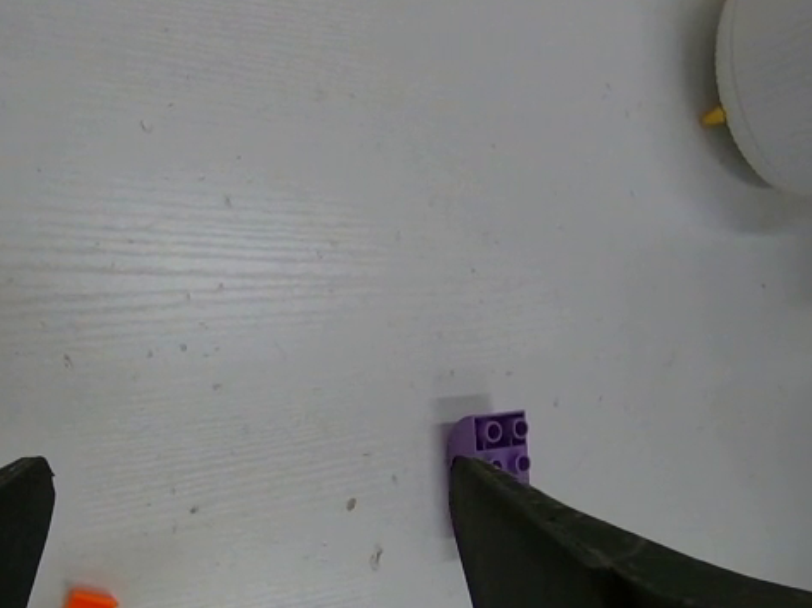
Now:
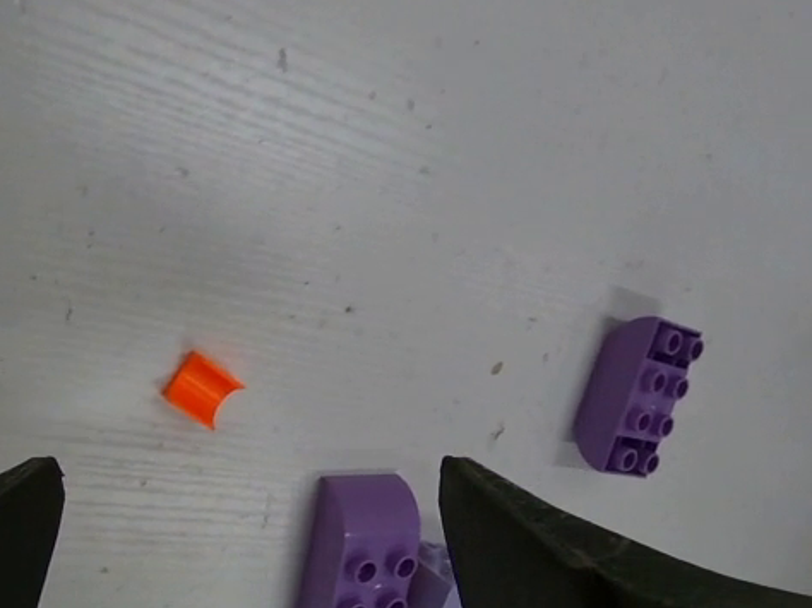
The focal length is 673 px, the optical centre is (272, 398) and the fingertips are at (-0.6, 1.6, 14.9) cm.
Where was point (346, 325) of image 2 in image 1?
[196, 522]
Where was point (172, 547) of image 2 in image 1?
out of view
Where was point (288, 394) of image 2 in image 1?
[167, 592]
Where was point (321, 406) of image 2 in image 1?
[200, 591]
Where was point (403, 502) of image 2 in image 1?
out of view
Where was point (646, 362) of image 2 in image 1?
[480, 453]
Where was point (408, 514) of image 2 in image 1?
out of view
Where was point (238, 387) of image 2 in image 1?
[116, 605]
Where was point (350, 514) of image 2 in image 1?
out of view
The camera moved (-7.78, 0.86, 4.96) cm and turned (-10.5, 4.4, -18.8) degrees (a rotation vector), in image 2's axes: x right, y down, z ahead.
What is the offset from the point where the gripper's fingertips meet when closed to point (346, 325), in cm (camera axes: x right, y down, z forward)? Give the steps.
In image 1: (196, 522)
Lens distortion: small
Corrected for the turn = (196, 522) rotated by (10.5, -4.4, 18.8) degrees = (129, 361)
Parallax in x = 129 - 346 = -217 px
Pixels from centre = 129 - 272 = -143 px
Depth = (focal length * move right - pixels from centre * move ahead) / parallax = (673 * (-7.78) - (-143) * 4.96) / (-217) = (-5235.94 - (-709.28)) / (-217) = -4526.66 / (-217) = 20.9 cm
Right of the camera = (x - centre x) * depth / focal length = (346 - 272) * 20.9 / 673 = 2.3 cm
Down from the camera = (y - centre y) * depth / focal length = (325 - 398) * 20.9 / 673 = -2.3 cm
Offset = (right, down, depth) - fingertips = (2.3, -2.3, 20.9) - (-0.6, 1.6, 14.9) = (2.9, -3.9, 6.0) cm
Would the fingertips close on that exact spot? no
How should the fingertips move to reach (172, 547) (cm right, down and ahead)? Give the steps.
In image 1: out of view, so can't triangulate
Estimated depth ≈ 20.3 cm
Right of the camera = (x - centre x) * depth / focal length = (172 - 272) * 20.3 / 673 = -3.0 cm
Down from the camera = (y - centre y) * depth / focal length = (547 - 398) * 20.3 / 673 = 4.5 cm
Offset = (right, down, depth) - fingertips = (-3.0, 4.5, 20.3) - (-0.6, 1.6, 14.9) = (-2.4, 2.9, 5.4) cm
Would the fingertips close on that exact spot? no
